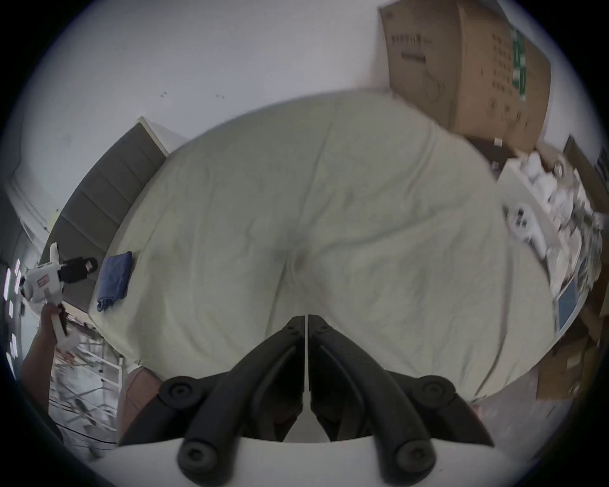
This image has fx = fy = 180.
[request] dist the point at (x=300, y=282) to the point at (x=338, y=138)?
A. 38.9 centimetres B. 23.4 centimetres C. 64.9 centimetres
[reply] A
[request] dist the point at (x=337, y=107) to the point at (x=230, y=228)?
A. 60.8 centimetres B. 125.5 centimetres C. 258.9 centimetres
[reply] A
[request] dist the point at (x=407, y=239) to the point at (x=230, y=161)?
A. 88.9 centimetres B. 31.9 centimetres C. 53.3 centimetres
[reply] C
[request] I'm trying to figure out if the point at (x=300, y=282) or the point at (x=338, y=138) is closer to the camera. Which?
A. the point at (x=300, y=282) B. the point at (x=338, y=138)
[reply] A
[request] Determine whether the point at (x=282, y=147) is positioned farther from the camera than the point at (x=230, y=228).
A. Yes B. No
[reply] A
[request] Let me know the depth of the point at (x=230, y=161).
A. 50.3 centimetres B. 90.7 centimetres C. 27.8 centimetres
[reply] A
